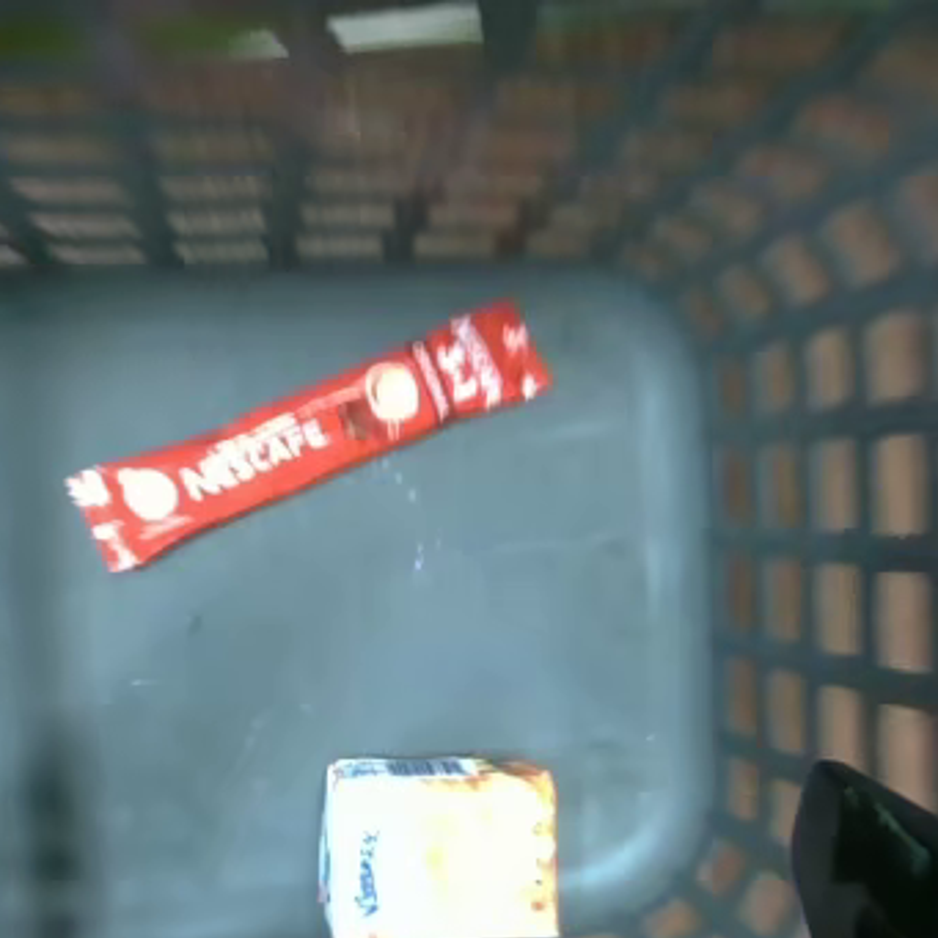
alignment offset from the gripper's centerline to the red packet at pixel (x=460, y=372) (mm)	33 to the right, then 22 down
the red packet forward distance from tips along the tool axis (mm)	216
